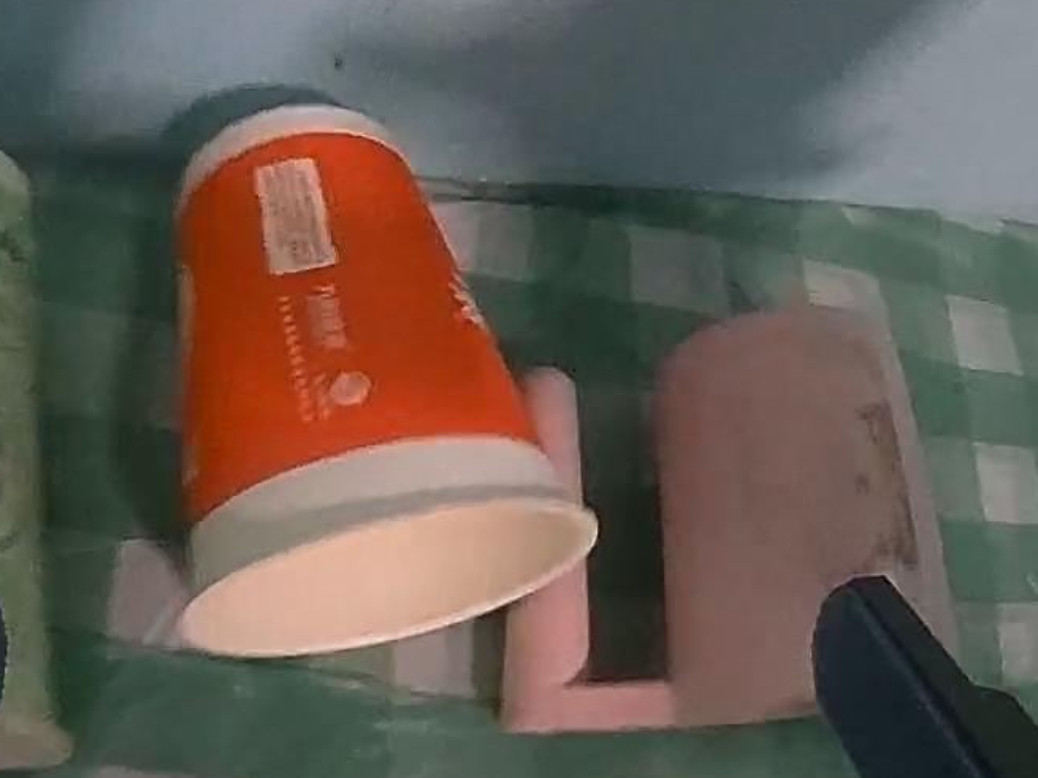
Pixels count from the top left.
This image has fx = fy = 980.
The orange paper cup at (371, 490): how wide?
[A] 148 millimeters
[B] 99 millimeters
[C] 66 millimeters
C
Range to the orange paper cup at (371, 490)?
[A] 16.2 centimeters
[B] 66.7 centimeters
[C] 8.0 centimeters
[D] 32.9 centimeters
A
